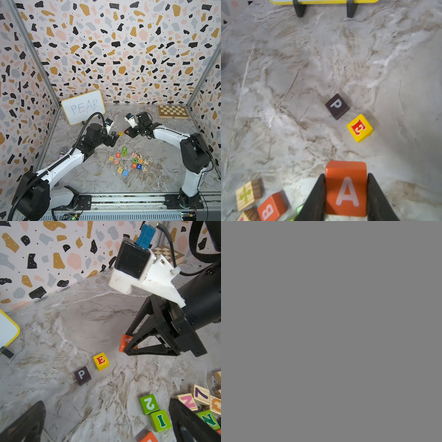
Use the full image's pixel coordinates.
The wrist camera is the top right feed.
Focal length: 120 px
<question>Estimate the straight-line distance from the gripper tips to the block located at (x=346, y=191). I need it in centimeters. A rough figure will do. Tell me briefly.</question>
<answer>roughly 1 centimeter</answer>
